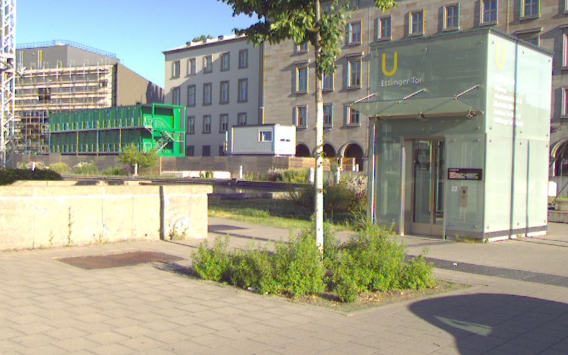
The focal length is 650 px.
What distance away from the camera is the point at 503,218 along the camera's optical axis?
47.0ft

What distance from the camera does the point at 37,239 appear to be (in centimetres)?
950

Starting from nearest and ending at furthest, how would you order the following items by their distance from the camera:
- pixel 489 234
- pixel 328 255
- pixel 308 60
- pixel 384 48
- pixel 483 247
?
pixel 328 255 → pixel 483 247 → pixel 489 234 → pixel 384 48 → pixel 308 60

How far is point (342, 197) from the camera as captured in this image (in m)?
20.1

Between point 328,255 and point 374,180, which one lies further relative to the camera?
point 374,180

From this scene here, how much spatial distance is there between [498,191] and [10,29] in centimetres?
1223

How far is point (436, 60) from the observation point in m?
14.6

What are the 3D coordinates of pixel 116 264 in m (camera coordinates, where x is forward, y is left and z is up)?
(8.32, 2.19, -1.09)

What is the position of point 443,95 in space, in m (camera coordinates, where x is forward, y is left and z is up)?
(13.40, -3.09, 1.56)

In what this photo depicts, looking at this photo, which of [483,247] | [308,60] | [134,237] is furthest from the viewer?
[308,60]

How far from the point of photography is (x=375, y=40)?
51.2 ft

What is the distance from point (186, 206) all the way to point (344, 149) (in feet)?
197

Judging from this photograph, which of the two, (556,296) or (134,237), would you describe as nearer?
(556,296)

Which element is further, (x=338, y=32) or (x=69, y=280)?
(x=338, y=32)

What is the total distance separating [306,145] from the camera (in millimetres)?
79137

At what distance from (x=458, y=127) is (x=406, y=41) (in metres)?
2.25

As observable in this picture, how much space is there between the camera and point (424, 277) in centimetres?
823

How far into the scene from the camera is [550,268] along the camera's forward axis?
10056 millimetres

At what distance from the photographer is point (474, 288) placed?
825cm

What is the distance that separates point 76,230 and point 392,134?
795 cm

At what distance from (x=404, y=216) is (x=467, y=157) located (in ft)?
6.23

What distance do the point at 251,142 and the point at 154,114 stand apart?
1455 centimetres

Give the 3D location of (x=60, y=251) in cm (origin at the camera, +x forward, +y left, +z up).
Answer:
(910, 321, -103)
